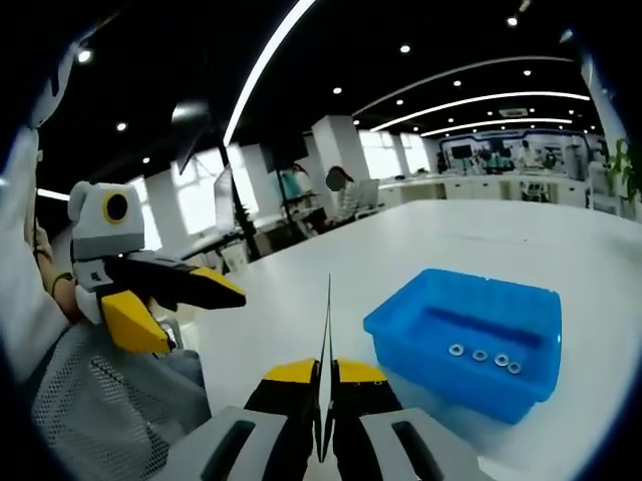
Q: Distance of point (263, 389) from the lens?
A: ~68 millimeters
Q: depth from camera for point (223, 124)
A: ~2899 millimeters
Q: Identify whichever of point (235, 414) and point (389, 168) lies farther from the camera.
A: point (389, 168)
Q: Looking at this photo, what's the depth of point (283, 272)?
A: ~513 millimeters
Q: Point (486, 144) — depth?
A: ~3534 millimeters
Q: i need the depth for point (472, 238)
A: ~403 millimeters
